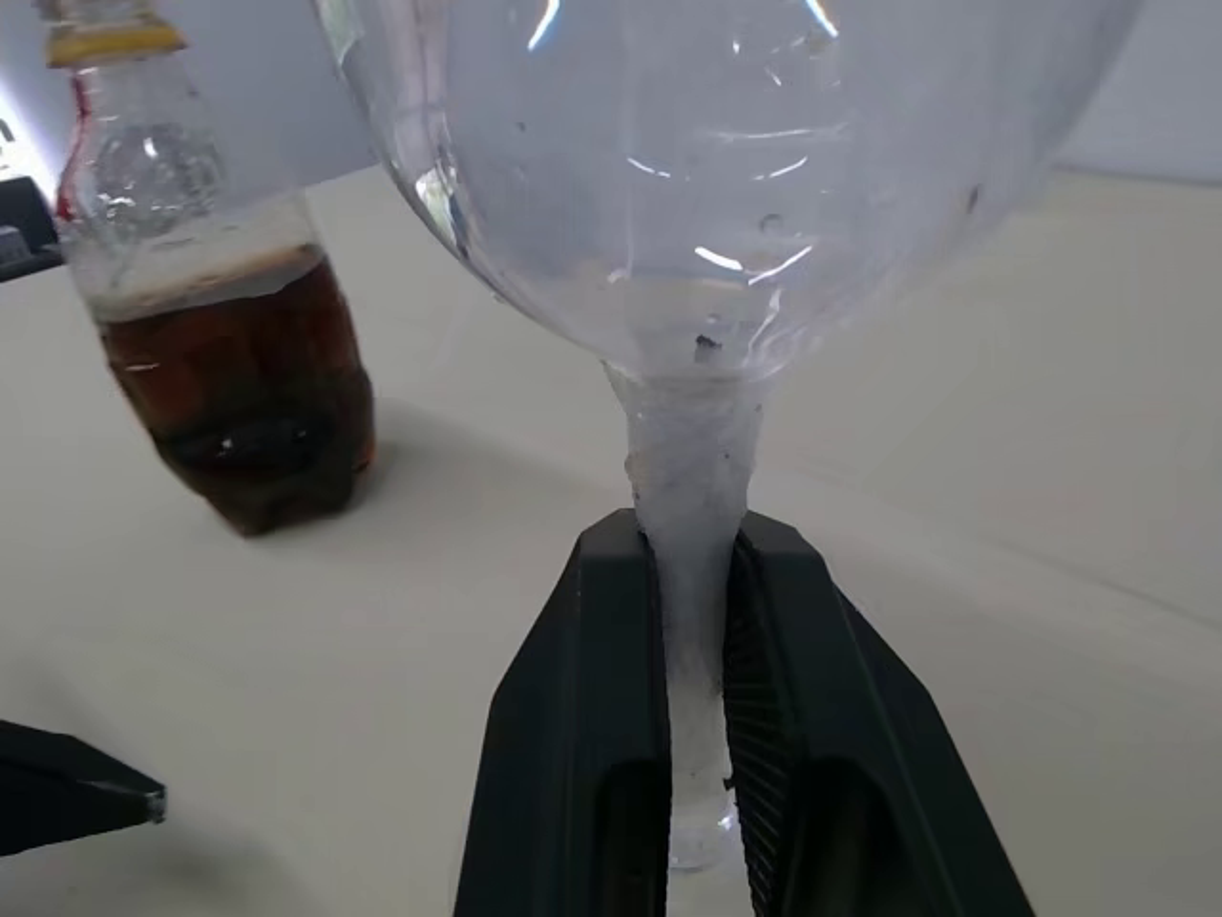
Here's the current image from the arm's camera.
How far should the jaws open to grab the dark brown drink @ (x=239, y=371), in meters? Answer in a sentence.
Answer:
The breadth of the dark brown drink @ (x=239, y=371) is about 0.069 m.
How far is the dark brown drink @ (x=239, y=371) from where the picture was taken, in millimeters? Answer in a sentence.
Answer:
Along the camera's viewing axis, the dark brown drink @ (x=239, y=371) is 231 mm out.
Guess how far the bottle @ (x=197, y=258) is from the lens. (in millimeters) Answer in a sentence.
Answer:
The bottle @ (x=197, y=258) sits 216 mm from the camera.
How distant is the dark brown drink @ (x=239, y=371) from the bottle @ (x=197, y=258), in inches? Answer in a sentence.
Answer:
Measured point to point, the bottle @ (x=197, y=258) and the dark brown drink @ (x=239, y=371) are 1.4 in apart.
